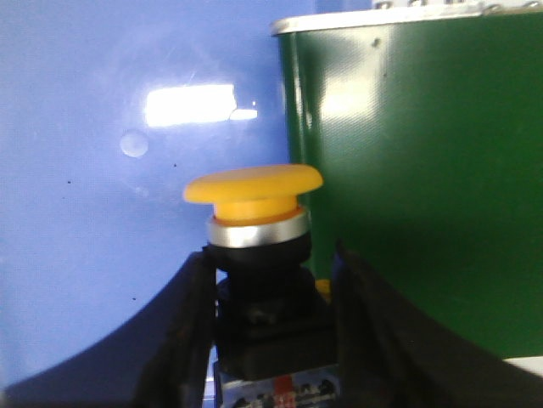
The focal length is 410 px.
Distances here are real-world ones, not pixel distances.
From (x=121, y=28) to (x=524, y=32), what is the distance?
195 mm

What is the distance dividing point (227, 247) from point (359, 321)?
0.039 meters

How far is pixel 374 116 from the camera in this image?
0.566ft

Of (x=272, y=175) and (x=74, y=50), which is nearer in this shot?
(x=272, y=175)

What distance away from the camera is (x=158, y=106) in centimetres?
23.8

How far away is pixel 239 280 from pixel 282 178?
31mm

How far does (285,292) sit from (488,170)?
0.113m

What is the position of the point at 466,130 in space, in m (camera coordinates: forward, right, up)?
(0.173, 0.080, 0.023)

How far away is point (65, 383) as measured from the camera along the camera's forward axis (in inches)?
2.38

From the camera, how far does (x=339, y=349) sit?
0.366ft

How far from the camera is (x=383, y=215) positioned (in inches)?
7.17

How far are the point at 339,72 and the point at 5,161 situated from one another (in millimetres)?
202

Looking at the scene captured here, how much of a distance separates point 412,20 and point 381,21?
0.012 metres

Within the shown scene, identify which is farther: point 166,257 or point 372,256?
point 166,257

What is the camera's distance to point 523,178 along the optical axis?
0.177 meters

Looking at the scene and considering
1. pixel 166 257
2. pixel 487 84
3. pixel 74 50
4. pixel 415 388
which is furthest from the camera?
pixel 166 257

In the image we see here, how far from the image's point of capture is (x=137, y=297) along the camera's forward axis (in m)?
0.266

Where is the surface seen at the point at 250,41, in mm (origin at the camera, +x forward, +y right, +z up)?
(229, -12, 79)

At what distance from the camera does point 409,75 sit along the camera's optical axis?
0.552 ft

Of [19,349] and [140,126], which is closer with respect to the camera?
[140,126]

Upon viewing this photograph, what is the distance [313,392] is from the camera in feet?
0.379

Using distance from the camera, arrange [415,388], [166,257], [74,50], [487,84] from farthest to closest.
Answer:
[166,257]
[74,50]
[487,84]
[415,388]

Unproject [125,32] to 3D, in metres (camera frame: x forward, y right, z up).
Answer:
(0.230, -0.080, 0.084)
